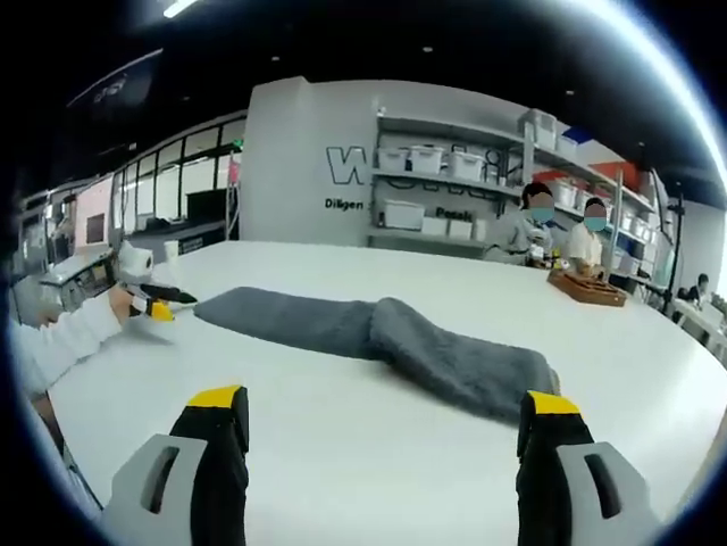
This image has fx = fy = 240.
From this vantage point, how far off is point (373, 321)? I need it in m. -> 0.351
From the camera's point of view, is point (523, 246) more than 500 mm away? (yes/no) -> Yes.
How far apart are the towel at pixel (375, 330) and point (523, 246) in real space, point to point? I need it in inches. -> 52.7
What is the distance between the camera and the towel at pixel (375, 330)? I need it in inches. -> 12.8
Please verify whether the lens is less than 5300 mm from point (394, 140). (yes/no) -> Yes.
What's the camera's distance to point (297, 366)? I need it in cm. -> 30.8
